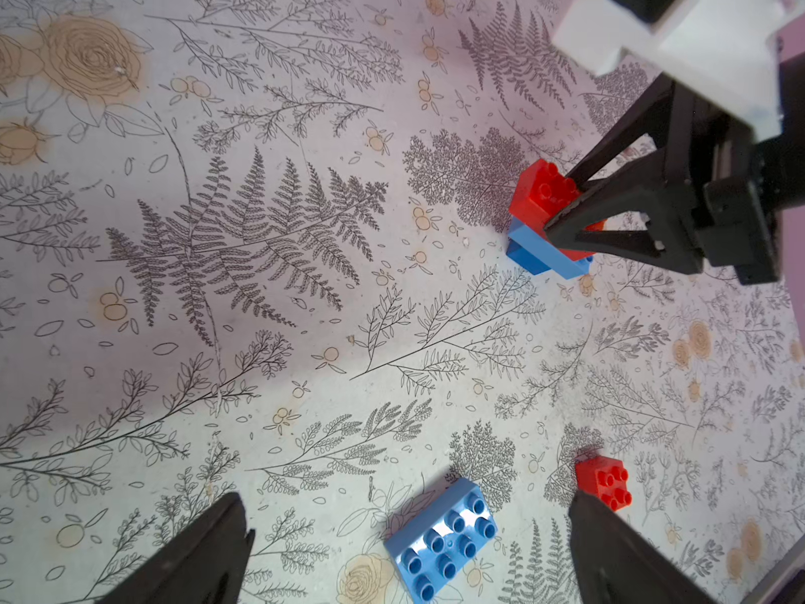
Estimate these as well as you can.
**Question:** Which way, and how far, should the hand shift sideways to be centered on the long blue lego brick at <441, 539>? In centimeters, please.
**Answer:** Maybe 1.6 cm right.

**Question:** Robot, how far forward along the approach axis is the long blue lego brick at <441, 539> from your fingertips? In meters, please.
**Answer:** Close to 0.056 m.

